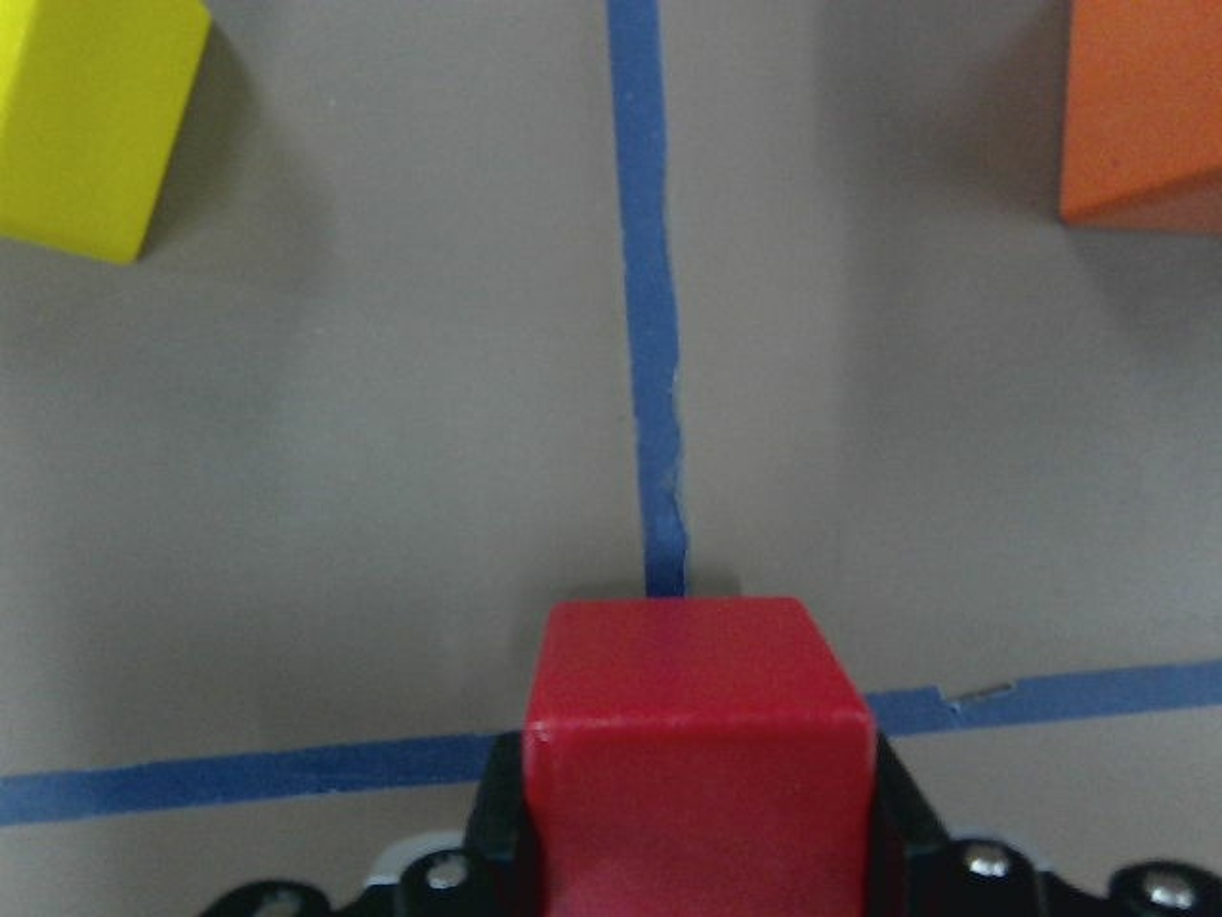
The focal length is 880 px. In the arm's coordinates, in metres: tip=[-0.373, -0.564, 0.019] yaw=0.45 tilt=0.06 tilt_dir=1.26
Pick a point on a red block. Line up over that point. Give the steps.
Red block: at (699, 736)
Going straight down, the gripper lands at: (684, 778)
Gap right in the image: about -0.002 m
Gap up in the image: about 0.021 m
Image right, in the arm's axes = (cos(yaw), sin(yaw)) = (cos(0.45), sin(0.45)) = (0.900, 0.435)
Image up, in the arm's axes = (-sin(yaw), cos(yaw)) = (-0.435, 0.900)
Move = gap right * image right + gap up * image up = -0.002 * (0.900, 0.435) + 0.021 * (-0.435, 0.900) = (-0.011, 0.018) m
New position = tip + move = (-0.373, -0.564) + (-0.011, 0.018) = (-0.384, -0.546) m
Distance to move = sqrt((-0.011)^2 + 0.018^2) = 0.021 m
Lined up before moving (within 0.02 m)? 0.021 >= 0.02, so no
